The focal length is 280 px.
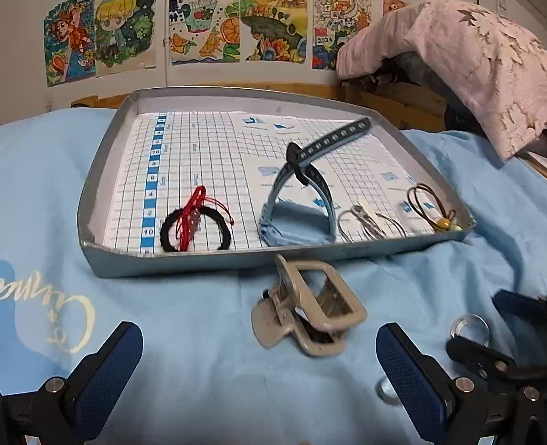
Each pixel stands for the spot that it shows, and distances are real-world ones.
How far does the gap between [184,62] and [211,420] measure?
1.097m

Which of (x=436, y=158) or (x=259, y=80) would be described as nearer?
(x=436, y=158)

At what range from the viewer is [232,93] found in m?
0.334

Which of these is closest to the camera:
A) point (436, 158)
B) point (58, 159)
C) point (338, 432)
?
point (338, 432)

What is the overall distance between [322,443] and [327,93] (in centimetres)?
114.3

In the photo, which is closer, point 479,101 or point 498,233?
point 498,233

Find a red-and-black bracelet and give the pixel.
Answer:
(191,222)

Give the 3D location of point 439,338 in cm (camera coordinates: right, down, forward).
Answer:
(10.5, 6.9, 14.2)

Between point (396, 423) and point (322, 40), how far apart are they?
1.171 m

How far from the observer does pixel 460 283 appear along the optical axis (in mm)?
180

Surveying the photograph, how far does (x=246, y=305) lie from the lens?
0.170m

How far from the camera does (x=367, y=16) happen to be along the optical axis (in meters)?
0.885

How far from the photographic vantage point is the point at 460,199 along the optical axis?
0.854ft

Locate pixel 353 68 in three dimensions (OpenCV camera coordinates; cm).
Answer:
(27.6, -52.8, 83.0)

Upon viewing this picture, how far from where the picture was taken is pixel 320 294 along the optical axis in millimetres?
160

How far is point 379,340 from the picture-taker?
104 millimetres

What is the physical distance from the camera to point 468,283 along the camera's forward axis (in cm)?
18.1

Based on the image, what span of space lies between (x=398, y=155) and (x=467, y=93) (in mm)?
268
